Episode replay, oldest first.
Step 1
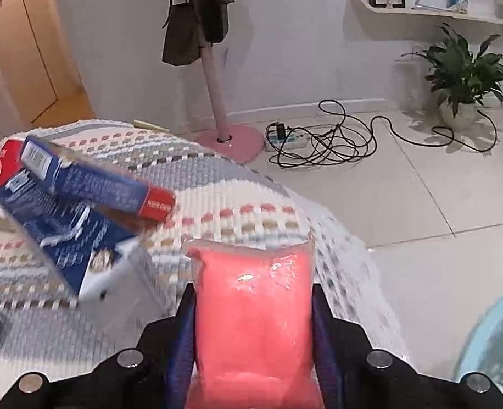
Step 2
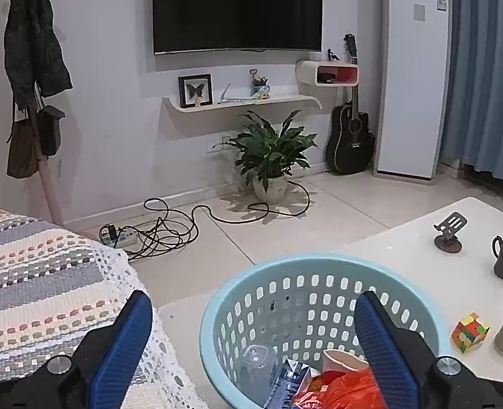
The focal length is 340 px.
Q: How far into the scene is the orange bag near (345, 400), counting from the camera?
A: 32 cm
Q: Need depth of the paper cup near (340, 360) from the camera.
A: 42 cm
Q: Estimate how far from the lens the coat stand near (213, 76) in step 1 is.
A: 136 cm
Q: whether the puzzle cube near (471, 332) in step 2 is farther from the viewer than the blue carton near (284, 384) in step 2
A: Yep
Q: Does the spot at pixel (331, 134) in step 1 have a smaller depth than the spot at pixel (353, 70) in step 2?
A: Yep
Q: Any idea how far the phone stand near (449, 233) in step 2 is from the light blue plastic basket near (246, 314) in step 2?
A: 72 cm
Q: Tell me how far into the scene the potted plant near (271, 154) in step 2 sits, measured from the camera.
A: 175 cm
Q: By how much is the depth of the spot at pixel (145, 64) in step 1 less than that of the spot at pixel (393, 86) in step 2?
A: 58 cm
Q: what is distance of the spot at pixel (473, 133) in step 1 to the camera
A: 145 cm
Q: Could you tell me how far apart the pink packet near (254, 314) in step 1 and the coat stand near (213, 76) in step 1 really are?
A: 139 cm
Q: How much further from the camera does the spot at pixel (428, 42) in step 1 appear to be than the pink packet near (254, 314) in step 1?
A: 132 cm
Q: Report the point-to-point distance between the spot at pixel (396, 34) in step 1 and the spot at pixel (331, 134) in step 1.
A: 62 cm
